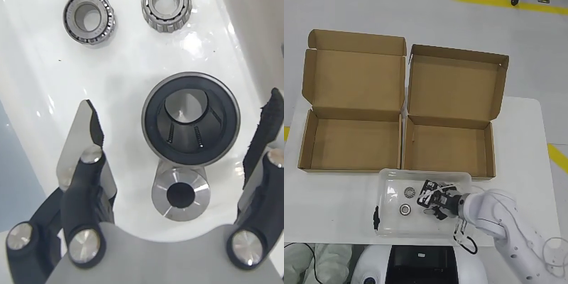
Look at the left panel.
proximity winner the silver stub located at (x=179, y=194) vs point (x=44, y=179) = The silver stub located at (x=179, y=194)
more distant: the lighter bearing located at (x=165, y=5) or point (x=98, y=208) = The lighter bearing located at (x=165, y=5)
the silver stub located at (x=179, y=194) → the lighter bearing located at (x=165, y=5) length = 13.3 centimetres
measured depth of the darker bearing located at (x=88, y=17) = 15.5 centimetres
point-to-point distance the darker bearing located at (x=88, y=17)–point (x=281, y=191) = 16.5 centimetres
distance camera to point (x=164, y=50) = 16.2 centimetres
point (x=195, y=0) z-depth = 14.5 centimetres
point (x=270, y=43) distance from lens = 11.4 centimetres
